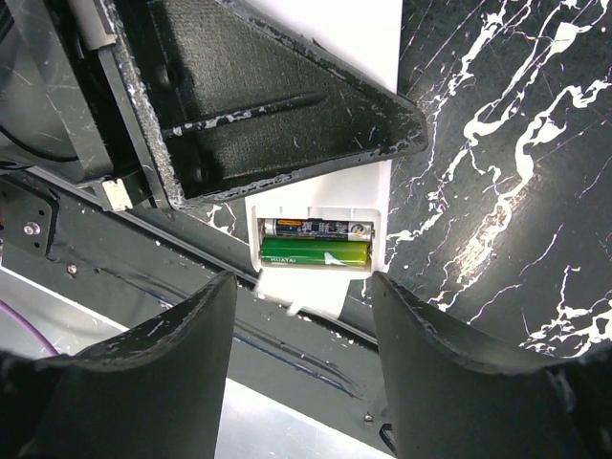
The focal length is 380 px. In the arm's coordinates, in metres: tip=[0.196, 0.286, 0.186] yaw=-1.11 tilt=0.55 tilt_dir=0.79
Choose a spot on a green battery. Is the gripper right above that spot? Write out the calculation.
Green battery: pixel (279, 251)
Where the gripper would land: (307, 277)
Error right in the image ≈ -0.011 m
Error up in the image ≈ 0.012 m
Image right, in the arm's axes = (cos(yaw), sin(yaw)) = (cos(-1.11), sin(-1.11)) = (0.445, -0.896)
Image up, in the arm's axes = (-sin(yaw), cos(yaw)) = (0.896, 0.445)
Move = error right × image right + error up × image up = -0.011 × (0.445, -0.896) + 0.012 × (0.896, 0.445) = (0.006, 0.015) m
New position = tip + move = (0.196, 0.286) + (0.006, 0.015) = (0.202, 0.301) m
Distance to move = √(0.006² + 0.015²) = 0.016 m
Lined up (within 0.02 m)? 0.016 < 0.02, so yes
